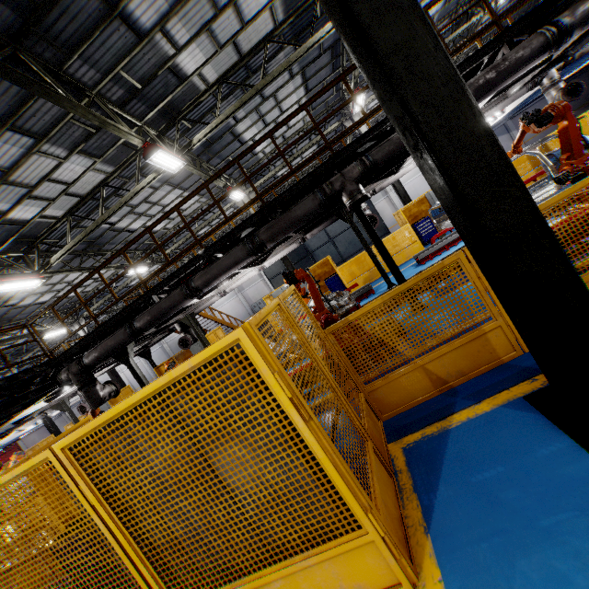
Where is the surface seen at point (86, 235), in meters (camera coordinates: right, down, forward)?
(-8.03, -2.30, 11.40)

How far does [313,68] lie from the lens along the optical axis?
40.5 ft

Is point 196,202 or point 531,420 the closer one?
point 531,420

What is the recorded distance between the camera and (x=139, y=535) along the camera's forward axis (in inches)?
102

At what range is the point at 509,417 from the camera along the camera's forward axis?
2.93m

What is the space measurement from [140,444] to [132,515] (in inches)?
23.3

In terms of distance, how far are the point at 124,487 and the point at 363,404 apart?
2595 mm

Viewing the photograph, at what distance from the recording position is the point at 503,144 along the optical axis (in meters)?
28.4

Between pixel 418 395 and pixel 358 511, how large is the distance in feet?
7.29

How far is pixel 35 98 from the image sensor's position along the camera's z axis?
6910 mm

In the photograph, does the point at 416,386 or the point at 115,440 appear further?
the point at 416,386

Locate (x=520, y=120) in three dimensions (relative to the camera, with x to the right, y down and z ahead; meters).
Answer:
(4.58, -3.53, 5.96)

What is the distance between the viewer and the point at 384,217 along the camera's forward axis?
1224 inches

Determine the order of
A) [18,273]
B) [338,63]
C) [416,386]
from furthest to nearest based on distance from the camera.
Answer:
1. [338,63]
2. [18,273]
3. [416,386]

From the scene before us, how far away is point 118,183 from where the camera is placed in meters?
11.7

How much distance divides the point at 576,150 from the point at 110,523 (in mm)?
8854

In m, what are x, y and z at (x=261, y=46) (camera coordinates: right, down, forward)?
(-1.04, -7.90, 9.38)

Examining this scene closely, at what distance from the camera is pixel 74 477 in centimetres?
242

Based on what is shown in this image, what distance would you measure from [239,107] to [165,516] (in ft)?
35.9

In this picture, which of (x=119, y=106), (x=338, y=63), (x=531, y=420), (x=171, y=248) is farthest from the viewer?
(x=171, y=248)

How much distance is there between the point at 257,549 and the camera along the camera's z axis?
229 cm

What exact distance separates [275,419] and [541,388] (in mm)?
2784

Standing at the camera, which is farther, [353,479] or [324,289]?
[324,289]
